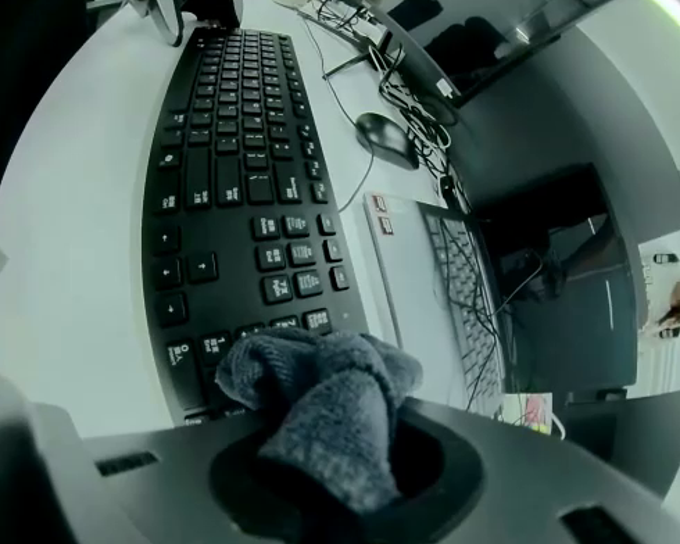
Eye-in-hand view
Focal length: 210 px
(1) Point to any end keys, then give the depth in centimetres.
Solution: [232, 172], 12.3 centimetres
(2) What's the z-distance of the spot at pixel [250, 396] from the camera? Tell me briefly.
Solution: Around 8.0 centimetres.
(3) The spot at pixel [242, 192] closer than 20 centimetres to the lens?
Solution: yes
